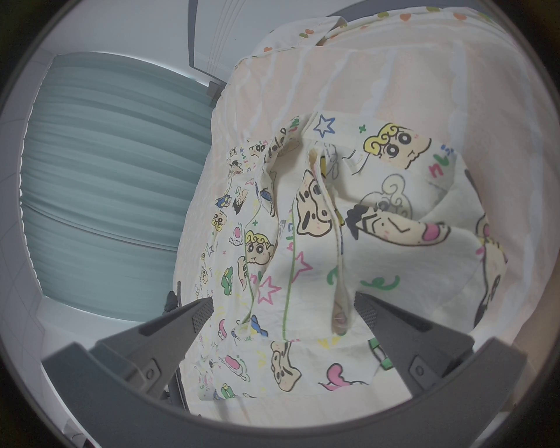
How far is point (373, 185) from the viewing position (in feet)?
0.331

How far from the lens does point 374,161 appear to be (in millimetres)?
99

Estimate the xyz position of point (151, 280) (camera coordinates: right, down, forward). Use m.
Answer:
(-1.645, 0.728, 1.503)

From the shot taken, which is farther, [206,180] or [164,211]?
[164,211]

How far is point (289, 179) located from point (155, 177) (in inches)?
63.53

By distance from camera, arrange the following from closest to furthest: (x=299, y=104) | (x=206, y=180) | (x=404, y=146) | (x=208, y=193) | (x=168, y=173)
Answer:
(x=404, y=146) < (x=299, y=104) < (x=208, y=193) < (x=206, y=180) < (x=168, y=173)

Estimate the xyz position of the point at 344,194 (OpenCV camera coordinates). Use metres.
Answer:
(0.055, -0.024, 0.120)

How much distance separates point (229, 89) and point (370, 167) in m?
0.408

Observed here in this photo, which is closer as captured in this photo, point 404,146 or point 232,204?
point 404,146

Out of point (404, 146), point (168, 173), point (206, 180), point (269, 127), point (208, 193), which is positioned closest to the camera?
point (404, 146)

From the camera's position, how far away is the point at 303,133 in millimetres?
158

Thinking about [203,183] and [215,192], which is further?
[203,183]

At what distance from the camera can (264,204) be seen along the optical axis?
16.8 centimetres

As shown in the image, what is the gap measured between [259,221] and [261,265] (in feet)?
0.180

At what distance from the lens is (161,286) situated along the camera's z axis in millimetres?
1609

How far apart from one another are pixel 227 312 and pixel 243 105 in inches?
15.54

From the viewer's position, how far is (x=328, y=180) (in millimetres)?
137

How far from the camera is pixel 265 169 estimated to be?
0.505ft

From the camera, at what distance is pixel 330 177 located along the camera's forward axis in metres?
0.136

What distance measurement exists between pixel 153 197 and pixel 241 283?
1612 mm

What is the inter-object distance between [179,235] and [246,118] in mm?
1698

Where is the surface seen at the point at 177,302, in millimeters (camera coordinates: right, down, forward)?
(-684, 525, 815)

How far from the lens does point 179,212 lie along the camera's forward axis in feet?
4.688
